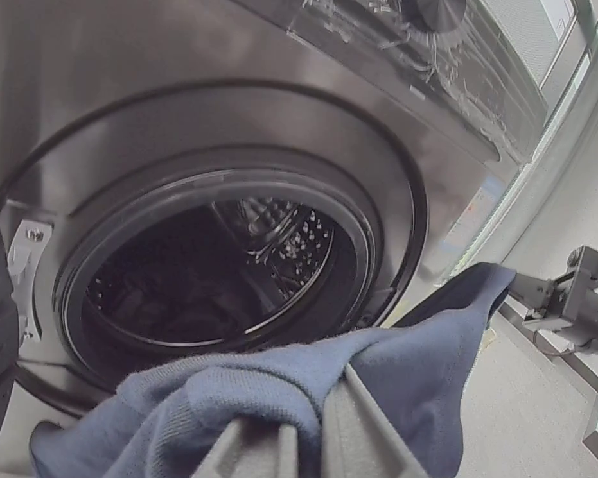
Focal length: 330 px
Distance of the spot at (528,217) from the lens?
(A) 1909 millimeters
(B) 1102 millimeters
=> (A)
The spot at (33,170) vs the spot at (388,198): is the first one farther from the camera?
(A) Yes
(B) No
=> (B)
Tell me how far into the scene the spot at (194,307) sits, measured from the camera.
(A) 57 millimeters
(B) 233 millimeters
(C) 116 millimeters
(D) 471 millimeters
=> (D)
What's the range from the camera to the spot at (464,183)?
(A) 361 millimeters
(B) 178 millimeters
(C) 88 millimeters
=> (A)
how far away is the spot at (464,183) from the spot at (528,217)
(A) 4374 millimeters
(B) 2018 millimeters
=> (B)
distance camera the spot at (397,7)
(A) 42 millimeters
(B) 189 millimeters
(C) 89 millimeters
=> (B)
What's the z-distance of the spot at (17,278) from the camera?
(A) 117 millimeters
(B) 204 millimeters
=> (B)
